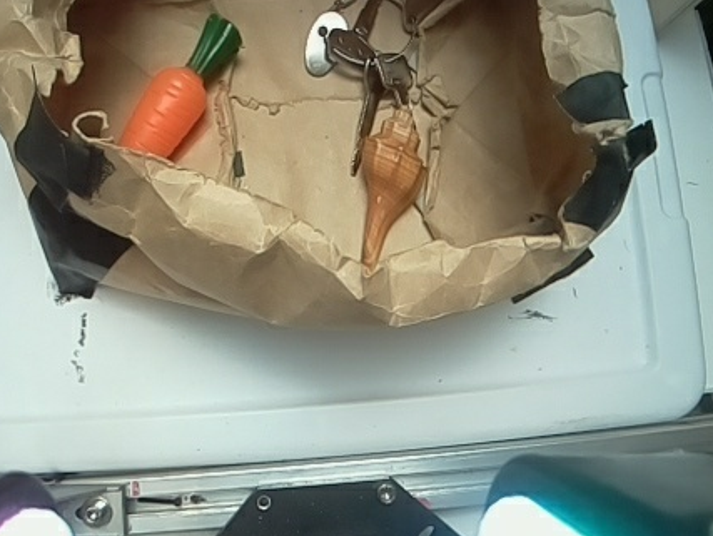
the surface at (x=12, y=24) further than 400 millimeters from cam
nope
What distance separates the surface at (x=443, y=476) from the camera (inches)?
11.2
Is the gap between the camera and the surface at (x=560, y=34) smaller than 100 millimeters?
nope
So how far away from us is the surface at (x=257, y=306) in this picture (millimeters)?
194
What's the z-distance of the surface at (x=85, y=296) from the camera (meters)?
0.267
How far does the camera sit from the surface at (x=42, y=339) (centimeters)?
26.1
